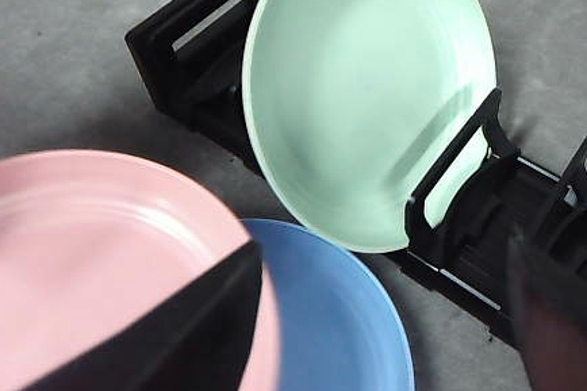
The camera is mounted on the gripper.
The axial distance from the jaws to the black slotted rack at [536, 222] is 18.3 cm.
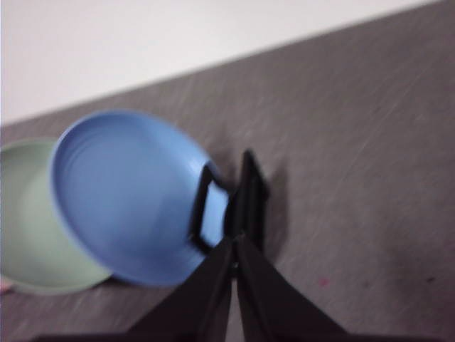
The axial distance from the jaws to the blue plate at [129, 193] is 20.6 cm.
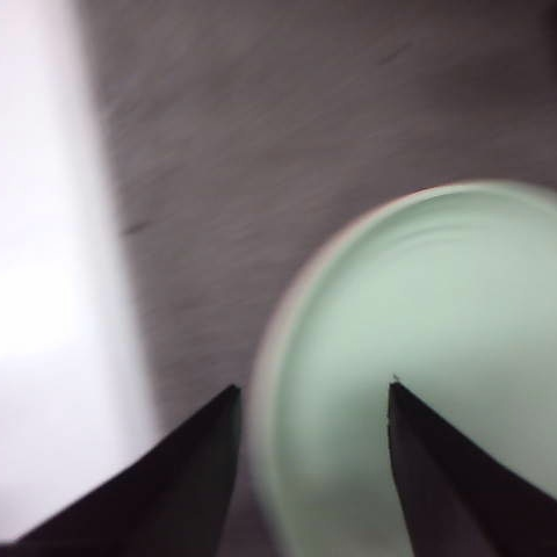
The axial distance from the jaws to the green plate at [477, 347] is 11.8 cm.
